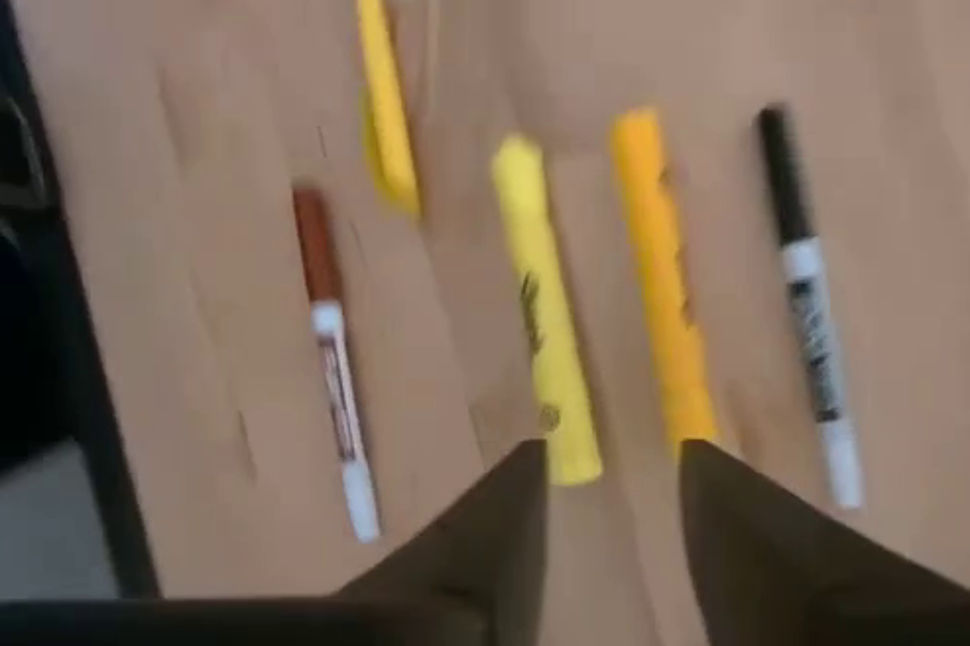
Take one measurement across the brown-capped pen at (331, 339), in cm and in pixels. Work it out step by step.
Real size ≈ 13.5 cm
Edge pixels: (307, 185), (364, 539)
Size in pixels = √((364 - 307)² + (539 - 185)²) = 359 px
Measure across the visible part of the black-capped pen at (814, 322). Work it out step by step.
Real size ≈ 13.9 cm
Edge pixels: (772, 104), (850, 508)
Size in pixels = √((850 - 772)² + (508 - 104)²) = 411 px
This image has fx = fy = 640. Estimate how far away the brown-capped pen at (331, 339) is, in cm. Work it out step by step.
Distance from the camera = focal length · real size / size in pixels = 640 · 13.5 / 359 = 24.1 cm
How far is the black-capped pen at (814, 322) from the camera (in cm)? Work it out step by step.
Distance from the camera = focal length · real size / size in pixels = 640 · 13.9 / 411 = 21.6 cm
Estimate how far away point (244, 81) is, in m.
0.251
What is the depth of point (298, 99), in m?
0.247
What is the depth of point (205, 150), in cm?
25.4
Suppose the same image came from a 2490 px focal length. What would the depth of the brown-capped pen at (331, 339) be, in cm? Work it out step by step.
Distance from the camera = focal length · real size / size in pixels = 2490 · 13.5 / 359 = 93.6 cm
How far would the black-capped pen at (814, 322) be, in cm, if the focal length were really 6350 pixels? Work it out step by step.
Distance from the camera = focal length · real size / size in pixels = 6350 · 13.9 / 411 = 214.8 cm
